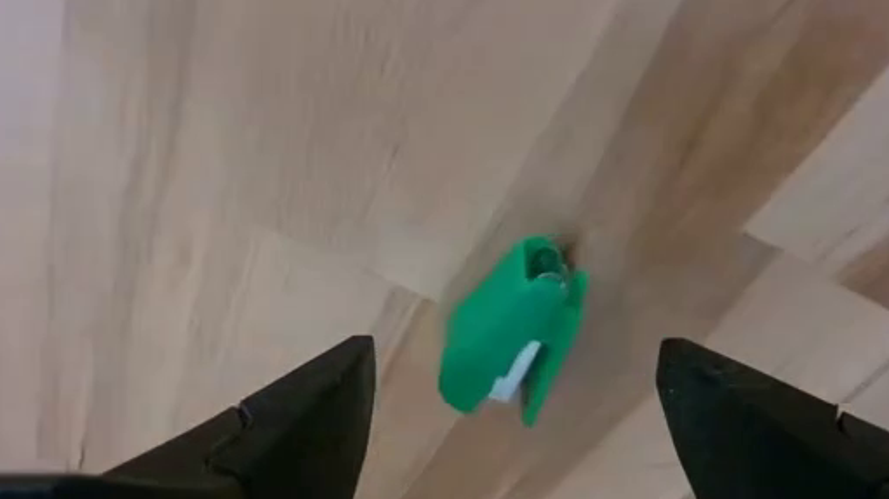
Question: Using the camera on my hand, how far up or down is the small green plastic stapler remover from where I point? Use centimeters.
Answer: 0.7 cm up

